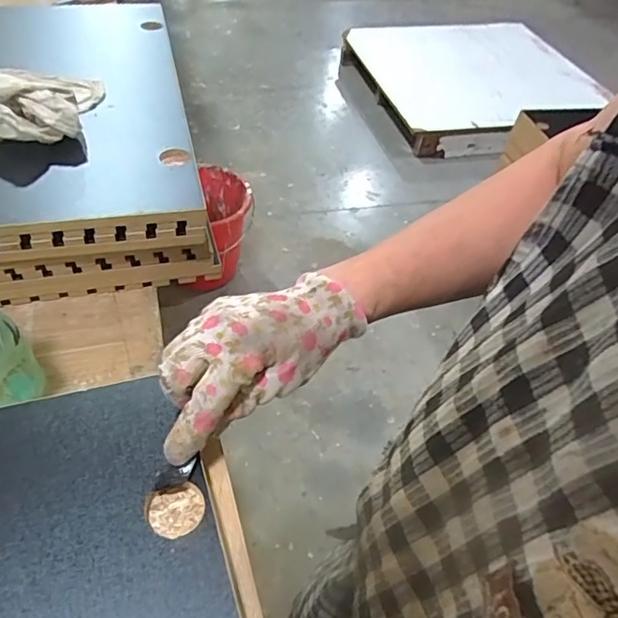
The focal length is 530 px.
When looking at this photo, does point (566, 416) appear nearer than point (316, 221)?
Yes

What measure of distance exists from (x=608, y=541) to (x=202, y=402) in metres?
0.20

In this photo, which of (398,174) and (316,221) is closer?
(316,221)

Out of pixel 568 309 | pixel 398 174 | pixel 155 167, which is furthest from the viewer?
pixel 398 174

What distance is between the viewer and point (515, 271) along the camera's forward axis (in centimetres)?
28.2

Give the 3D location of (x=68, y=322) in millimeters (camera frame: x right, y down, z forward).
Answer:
(-256, 14, 540)

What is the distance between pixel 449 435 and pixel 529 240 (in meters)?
0.10

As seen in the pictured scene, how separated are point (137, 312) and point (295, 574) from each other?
0.81m

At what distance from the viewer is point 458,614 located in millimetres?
232

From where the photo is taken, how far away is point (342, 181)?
85.44 inches

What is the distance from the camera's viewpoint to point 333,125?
8.249 ft

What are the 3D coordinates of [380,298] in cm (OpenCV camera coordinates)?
(4.6, -0.6, 35.2)

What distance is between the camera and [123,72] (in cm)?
77.7

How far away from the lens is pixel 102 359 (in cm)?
51.1

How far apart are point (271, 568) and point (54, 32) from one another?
1.07 m

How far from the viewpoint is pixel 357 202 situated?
6.933 feet

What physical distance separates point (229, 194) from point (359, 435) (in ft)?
2.79

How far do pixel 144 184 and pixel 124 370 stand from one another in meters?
0.21

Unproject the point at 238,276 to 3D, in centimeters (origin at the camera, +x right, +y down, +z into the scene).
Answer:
(-24.0, -10.9, 176.6)

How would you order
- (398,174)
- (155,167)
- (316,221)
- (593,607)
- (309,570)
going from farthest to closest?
1. (398,174)
2. (316,221)
3. (309,570)
4. (155,167)
5. (593,607)

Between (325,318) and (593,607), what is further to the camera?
(325,318)

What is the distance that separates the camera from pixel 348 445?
53.01 inches

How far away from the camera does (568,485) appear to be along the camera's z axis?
187mm
